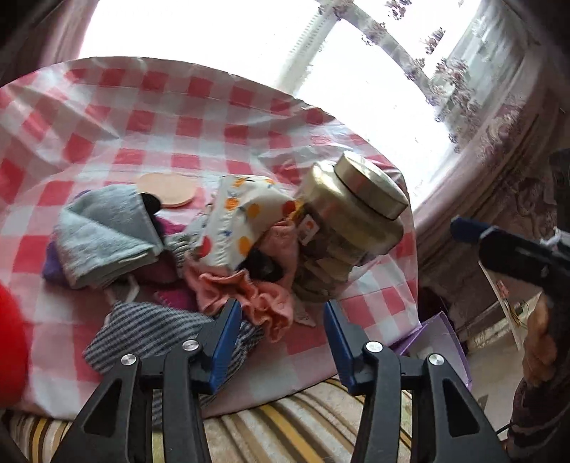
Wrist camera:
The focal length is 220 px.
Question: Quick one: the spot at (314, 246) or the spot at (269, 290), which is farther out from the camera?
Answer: The spot at (314, 246).

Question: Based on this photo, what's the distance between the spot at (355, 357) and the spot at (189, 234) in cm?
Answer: Approx. 19.4 cm.

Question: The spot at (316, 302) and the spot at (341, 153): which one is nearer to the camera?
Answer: The spot at (316, 302).

